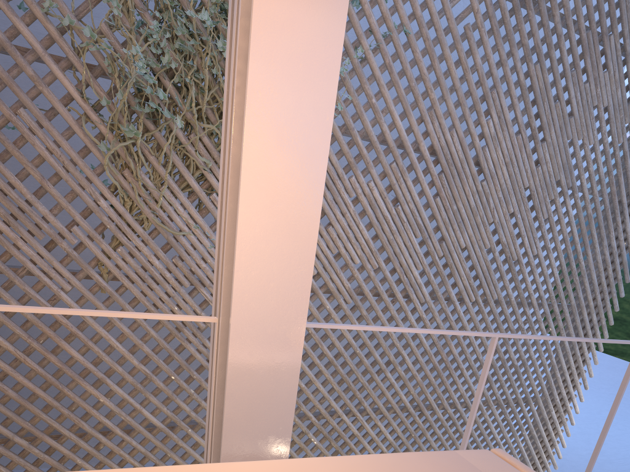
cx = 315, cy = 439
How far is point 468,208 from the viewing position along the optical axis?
296 cm

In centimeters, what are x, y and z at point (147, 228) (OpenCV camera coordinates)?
(-74, -93, 224)

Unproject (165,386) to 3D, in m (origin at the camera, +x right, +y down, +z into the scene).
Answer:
(-0.76, -0.27, 2.56)

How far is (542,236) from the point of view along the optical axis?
11.0ft

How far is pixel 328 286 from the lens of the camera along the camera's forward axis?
2.75 m

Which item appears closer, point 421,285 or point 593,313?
point 421,285

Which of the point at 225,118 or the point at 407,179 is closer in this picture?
the point at 225,118

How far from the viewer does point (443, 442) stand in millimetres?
3755

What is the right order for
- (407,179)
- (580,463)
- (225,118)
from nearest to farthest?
1. (225,118)
2. (407,179)
3. (580,463)

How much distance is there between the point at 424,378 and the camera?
11.4 feet

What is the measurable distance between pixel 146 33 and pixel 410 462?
6.73 ft

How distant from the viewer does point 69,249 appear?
2.11m

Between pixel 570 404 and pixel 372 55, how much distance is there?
6.41 metres

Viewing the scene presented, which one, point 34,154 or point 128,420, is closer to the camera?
point 128,420

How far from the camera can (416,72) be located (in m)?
3.68

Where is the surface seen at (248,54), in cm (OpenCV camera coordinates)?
(-11, -63, 82)

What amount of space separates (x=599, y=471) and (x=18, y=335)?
5448 mm

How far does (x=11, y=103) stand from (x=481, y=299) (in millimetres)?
3082

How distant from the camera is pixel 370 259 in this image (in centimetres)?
280

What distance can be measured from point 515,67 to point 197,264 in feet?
6.71

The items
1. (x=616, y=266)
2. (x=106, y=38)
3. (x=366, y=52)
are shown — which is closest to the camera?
(x=106, y=38)

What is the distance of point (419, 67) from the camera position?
248cm

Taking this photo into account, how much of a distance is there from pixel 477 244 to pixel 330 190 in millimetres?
1084
